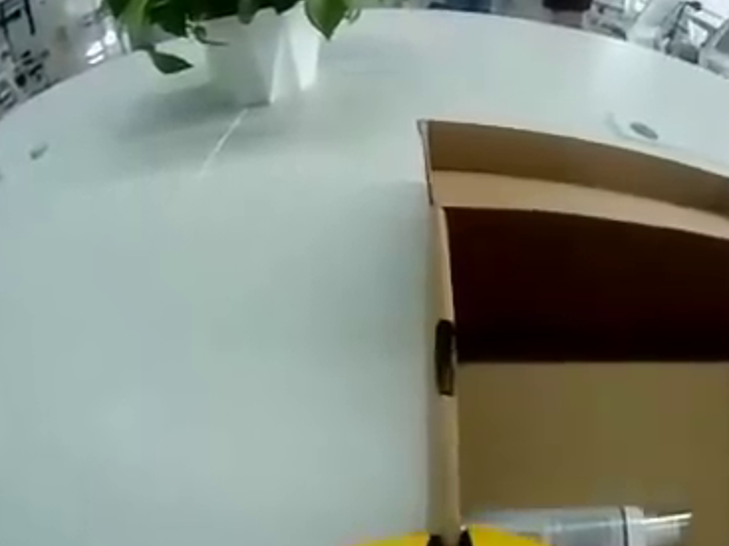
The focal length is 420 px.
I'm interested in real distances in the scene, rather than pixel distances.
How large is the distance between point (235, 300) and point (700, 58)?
3.105m

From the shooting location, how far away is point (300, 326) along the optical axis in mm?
254

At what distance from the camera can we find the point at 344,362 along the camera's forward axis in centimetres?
23.4

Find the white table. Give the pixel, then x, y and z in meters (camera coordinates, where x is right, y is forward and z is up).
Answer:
[138,390], at (-0.149, 0.234, -0.066)

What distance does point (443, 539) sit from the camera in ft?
0.302

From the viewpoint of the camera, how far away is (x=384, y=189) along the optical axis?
34.1cm

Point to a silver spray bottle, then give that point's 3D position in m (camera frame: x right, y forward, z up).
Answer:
(584, 533), at (0.088, 0.130, -0.106)

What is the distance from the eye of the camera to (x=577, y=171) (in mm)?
309

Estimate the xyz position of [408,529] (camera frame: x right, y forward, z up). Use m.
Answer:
(0.016, 0.168, -0.118)

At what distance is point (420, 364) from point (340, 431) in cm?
5.9

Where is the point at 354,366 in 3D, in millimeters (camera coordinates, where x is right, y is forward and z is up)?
(-6, 232, -52)

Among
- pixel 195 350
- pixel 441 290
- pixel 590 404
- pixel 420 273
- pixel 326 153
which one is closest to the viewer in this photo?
pixel 441 290

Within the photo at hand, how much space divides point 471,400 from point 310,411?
87 millimetres

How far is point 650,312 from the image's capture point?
0.204 m

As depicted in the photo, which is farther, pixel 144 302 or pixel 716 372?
pixel 144 302

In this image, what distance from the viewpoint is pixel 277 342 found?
248mm

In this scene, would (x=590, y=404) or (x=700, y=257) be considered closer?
(x=700, y=257)

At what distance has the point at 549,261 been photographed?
18.7 centimetres

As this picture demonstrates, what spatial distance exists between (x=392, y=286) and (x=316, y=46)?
0.403 meters
